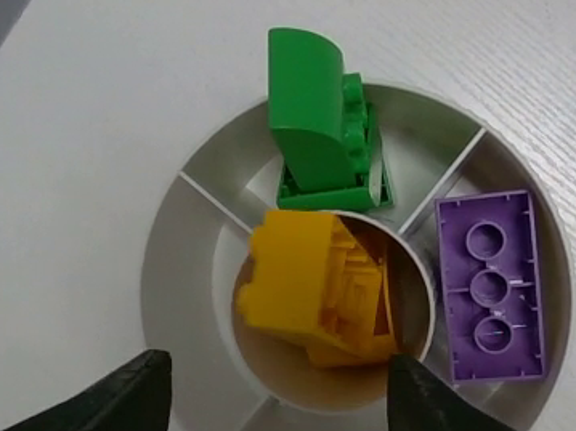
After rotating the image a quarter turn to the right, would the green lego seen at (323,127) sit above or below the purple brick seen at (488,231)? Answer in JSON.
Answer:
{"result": "above"}
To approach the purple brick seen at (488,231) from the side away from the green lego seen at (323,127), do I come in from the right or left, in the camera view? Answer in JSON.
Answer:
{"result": "right"}
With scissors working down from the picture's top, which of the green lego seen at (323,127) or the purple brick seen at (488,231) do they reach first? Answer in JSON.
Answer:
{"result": "the green lego"}
